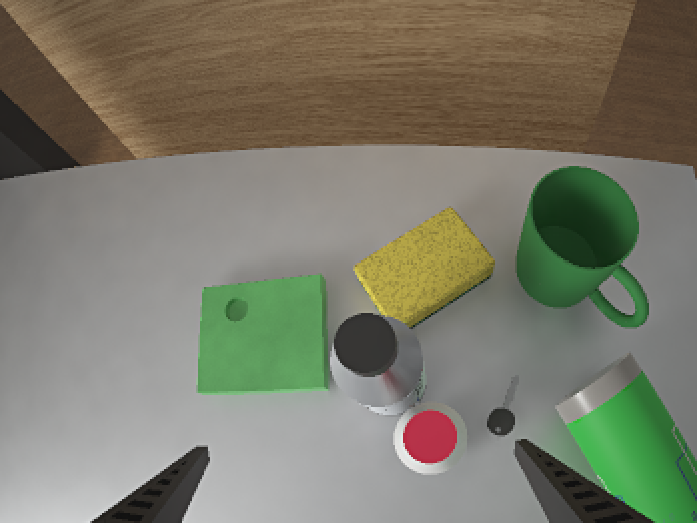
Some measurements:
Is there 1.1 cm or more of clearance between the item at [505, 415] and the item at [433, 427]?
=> Yes
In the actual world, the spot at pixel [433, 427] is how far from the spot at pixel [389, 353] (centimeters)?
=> Roughly 5.8 cm
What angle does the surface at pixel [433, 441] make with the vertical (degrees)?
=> Roughly 90 deg
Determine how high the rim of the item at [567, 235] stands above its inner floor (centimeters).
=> Roughly 8.1 cm
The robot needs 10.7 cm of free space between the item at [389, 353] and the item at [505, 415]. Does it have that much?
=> No
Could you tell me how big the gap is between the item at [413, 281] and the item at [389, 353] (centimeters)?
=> Roughly 1.0 cm
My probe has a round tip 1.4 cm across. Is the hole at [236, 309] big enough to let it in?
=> Yes
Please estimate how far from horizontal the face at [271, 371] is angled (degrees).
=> Roughly 0 deg
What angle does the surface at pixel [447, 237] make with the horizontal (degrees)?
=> Roughly 0 deg
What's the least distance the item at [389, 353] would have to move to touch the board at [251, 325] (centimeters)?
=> Roughly 2.2 cm
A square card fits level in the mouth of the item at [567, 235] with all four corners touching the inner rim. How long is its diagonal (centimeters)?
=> Roughly 7.5 cm
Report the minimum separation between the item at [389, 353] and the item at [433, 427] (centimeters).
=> Roughly 0.5 cm
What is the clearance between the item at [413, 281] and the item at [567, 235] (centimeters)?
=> Roughly 1.9 cm
